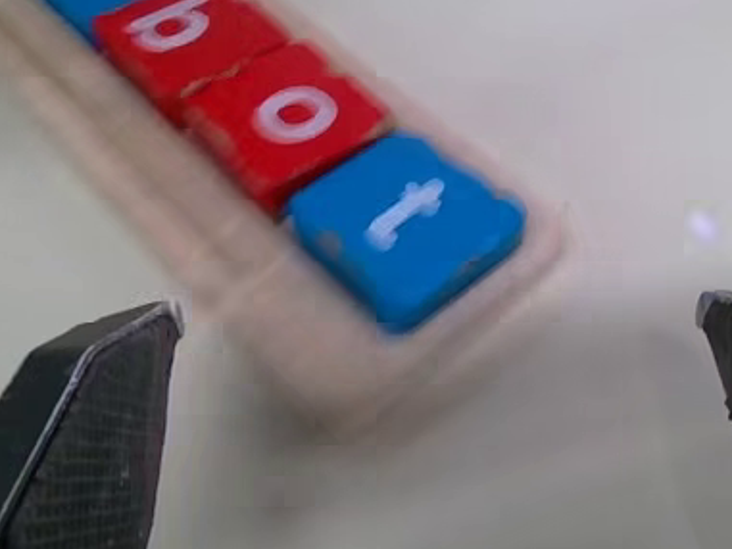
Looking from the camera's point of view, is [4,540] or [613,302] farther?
[613,302]

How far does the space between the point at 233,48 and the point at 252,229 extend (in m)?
0.04

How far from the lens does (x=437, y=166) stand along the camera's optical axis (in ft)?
0.45

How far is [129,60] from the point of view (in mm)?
153

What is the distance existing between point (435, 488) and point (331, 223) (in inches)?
1.83

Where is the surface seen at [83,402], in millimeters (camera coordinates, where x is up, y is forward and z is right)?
(-12, 70, -26)

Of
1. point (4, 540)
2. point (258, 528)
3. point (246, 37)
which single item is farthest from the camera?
point (246, 37)

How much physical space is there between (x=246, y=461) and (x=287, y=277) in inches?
1.30

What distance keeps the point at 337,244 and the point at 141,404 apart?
0.05m

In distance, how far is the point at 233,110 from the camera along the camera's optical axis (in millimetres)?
145

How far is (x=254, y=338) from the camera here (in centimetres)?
12.4

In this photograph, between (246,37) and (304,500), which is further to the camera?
(246,37)

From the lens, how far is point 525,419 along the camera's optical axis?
12.1 cm

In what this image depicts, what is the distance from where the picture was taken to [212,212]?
0.14 metres

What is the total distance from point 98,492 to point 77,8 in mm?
126

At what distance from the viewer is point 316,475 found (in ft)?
0.37

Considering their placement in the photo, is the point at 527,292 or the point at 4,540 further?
the point at 527,292

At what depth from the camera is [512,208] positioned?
0.428 feet

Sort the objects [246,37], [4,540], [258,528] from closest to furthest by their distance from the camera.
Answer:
[4,540], [258,528], [246,37]

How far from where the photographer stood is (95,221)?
0.14 meters

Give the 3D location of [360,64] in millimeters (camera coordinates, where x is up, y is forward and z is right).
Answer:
(48, 174, -1)

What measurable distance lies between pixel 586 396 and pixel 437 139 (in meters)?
0.07

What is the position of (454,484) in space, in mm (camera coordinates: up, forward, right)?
(-32, 114, 13)
